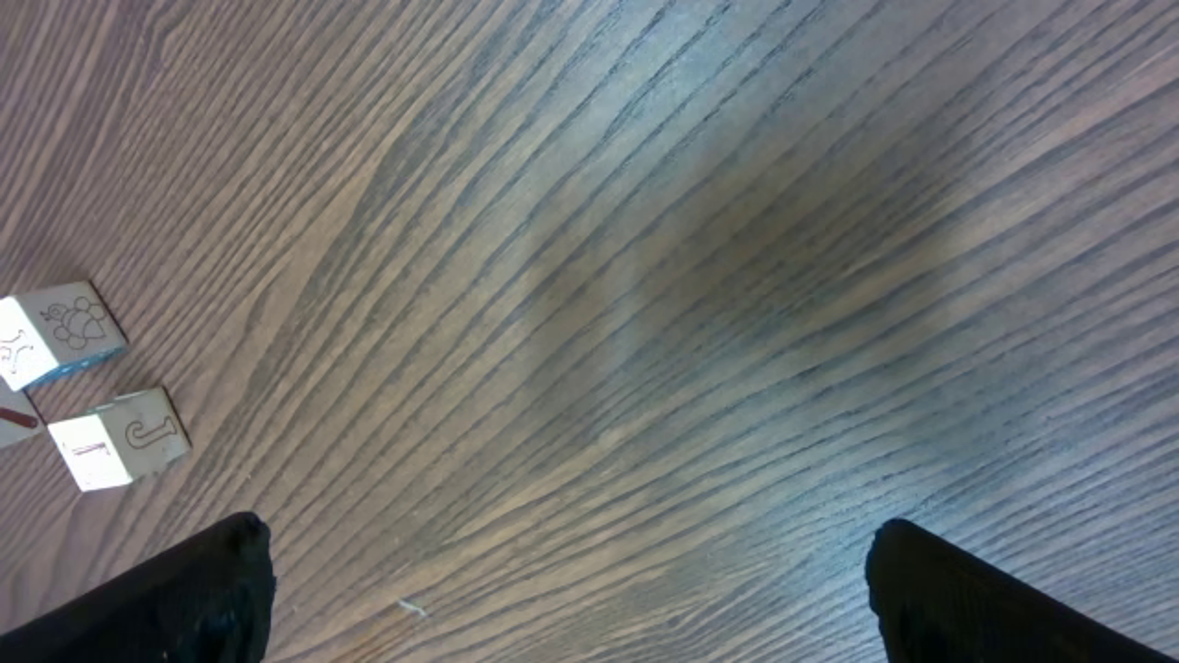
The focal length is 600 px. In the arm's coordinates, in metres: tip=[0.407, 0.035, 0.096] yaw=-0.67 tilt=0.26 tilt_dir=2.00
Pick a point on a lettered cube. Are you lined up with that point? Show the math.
Lettered cube: at (120, 441)
Where the gripper would land: (660, 342)
Offset right in the image ~ -0.208 m
Offset up in the image ~ -0.051 m
Image right, in the arm's axes = (cos(yaw), sin(yaw)) = (cos(-0.67), sin(-0.67)) = (0.784, -0.621)
Image up, in the arm's axes = (-sin(yaw), cos(yaw)) = (0.621, 0.784)
Move = offset right * image right + offset up * image up = -0.208 * (0.784, -0.621) + (-0.051) * (0.621, 0.784) = (-0.195, 0.089) m
New position = tip + move = (0.407, 0.035) + (-0.195, 0.089) = (0.212, 0.124) m
Length of the move = sqrt((-0.195)**2 + 0.089**2) = 0.214 m
Lined up (within 0.02 m)? 0.214 >= 0.02, so no
